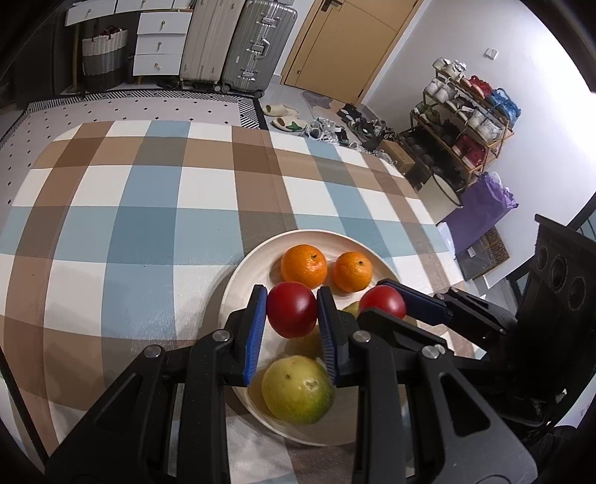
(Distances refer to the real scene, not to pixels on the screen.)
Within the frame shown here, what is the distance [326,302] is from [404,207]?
34.8 cm

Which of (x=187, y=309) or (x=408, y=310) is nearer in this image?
(x=408, y=310)

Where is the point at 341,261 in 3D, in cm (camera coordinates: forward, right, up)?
(21.2, 4.7, -2.7)

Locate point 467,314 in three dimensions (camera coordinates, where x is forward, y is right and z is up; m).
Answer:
(0.119, 0.125, -0.058)

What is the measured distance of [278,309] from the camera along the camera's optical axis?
0.374ft

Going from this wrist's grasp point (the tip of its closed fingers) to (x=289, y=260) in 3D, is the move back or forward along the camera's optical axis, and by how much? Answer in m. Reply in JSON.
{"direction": "forward", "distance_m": 0.059}

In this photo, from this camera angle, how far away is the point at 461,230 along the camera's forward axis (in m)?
1.11

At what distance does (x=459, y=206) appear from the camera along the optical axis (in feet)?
3.35

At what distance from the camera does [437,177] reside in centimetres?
113.1

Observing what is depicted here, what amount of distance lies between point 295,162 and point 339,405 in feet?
1.02

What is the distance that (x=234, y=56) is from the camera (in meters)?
1.14

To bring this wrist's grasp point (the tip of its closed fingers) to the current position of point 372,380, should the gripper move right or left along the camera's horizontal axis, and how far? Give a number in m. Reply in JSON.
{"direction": "right", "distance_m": 0.025}

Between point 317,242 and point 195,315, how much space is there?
13.2cm

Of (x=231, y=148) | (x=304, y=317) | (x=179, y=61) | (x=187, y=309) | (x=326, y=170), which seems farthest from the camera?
(x=179, y=61)

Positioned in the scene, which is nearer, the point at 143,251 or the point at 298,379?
the point at 298,379

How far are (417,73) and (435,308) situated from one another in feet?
7.68

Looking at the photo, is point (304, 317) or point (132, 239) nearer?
point (304, 317)

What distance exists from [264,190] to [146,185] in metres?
0.14

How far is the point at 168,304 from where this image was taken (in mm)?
158

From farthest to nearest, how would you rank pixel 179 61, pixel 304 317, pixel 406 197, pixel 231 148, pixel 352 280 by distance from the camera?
pixel 179 61 > pixel 406 197 > pixel 231 148 > pixel 352 280 > pixel 304 317

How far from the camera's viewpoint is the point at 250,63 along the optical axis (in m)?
1.21

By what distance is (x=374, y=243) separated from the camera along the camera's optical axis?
29.3cm

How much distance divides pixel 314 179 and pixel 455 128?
150.6 centimetres

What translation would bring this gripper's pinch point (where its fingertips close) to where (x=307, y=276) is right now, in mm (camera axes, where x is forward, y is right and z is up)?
(54, 13, -1)

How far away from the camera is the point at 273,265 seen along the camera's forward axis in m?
0.20

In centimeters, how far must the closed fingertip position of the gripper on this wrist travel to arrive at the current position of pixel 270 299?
1.7

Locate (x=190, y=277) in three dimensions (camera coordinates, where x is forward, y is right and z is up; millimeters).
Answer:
(178, -85, -38)
